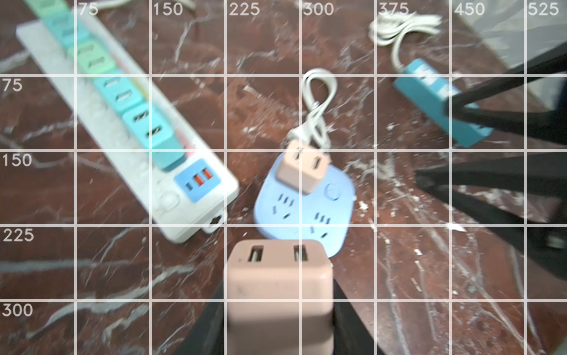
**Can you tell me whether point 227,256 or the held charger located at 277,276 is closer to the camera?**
The held charger located at 277,276

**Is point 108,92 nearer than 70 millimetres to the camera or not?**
Nope

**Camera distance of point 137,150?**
198 millimetres

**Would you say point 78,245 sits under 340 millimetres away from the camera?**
Yep

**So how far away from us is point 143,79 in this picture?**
232 millimetres

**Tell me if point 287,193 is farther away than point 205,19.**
Nope

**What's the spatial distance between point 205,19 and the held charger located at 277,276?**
405 millimetres

